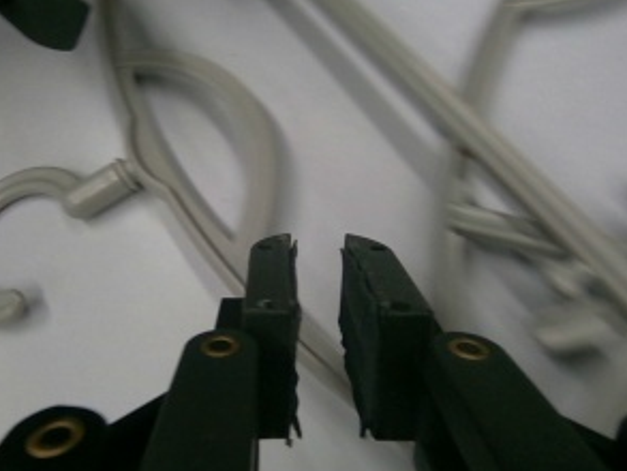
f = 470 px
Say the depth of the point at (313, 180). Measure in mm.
176 millimetres
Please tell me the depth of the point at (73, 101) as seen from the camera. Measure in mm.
199 millimetres
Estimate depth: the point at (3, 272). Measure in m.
0.166 metres
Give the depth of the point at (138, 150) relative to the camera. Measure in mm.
186 millimetres
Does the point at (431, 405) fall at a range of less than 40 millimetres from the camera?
no
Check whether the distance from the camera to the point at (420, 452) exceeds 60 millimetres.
yes
